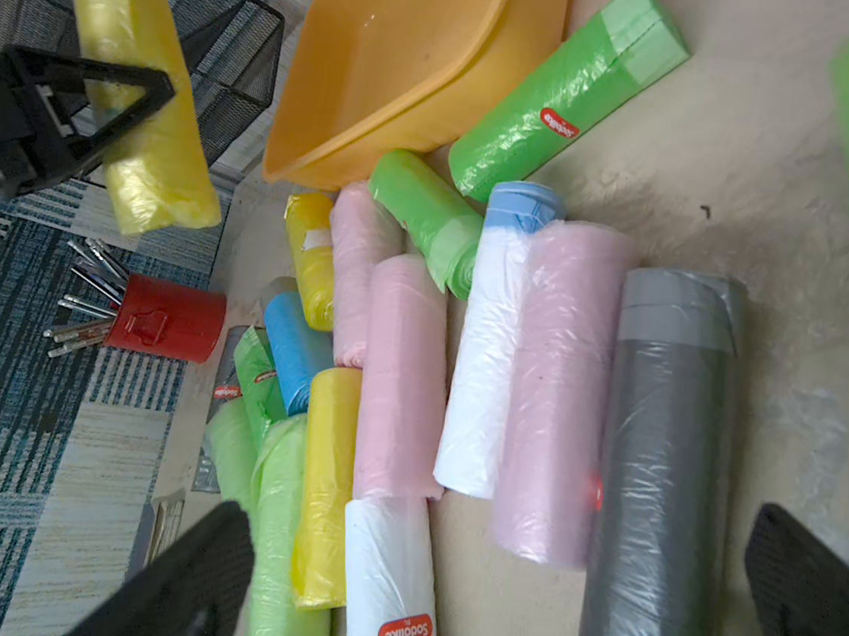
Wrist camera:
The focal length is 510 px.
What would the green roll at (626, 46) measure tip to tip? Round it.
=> I make the green roll at (626, 46) about 15 centimetres.
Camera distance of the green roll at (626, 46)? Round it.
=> It's roughly 25 centimetres from the lens.
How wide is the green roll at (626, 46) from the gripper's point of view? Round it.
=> Somewhere near 4 centimetres.
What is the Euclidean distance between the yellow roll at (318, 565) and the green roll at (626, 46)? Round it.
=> My estimate is 32 centimetres.
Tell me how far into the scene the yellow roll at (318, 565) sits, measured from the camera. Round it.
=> I'd estimate 30 centimetres.
